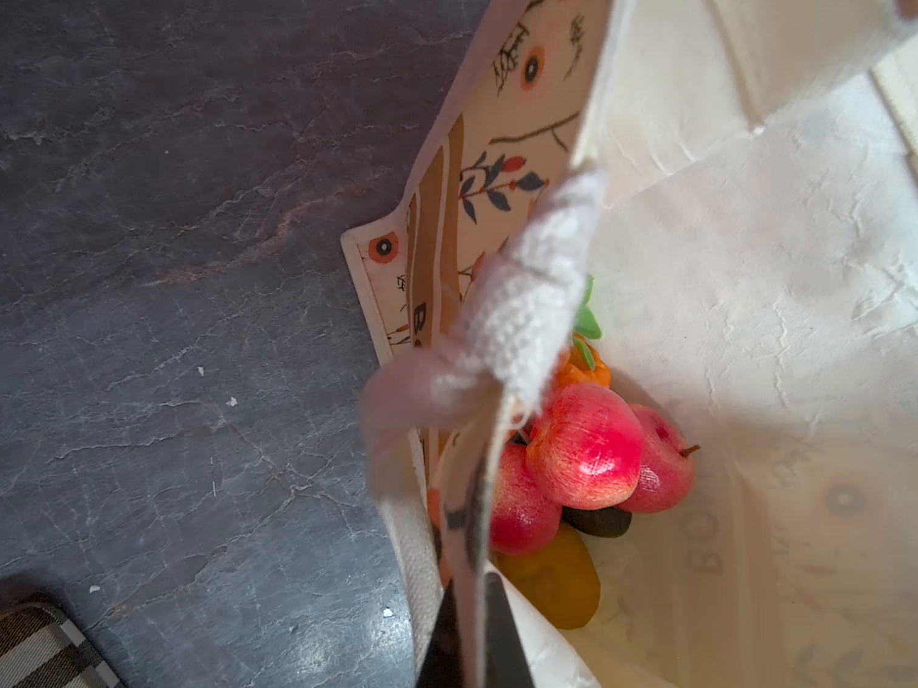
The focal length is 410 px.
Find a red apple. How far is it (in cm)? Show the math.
Location: (585, 446)
Opposite edges: (570, 506), (603, 386)
Size in pixels = sqrt((603 - 570)^2 + (506 - 386)^2) = 124 px
Physical size ≈ 5.9 cm
Depth = focal length * physical size / size in pixels = 410 * 5.9 / 124 = 19.5 cm
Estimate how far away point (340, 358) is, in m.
0.31
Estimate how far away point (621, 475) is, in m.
0.20
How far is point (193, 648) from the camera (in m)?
0.28
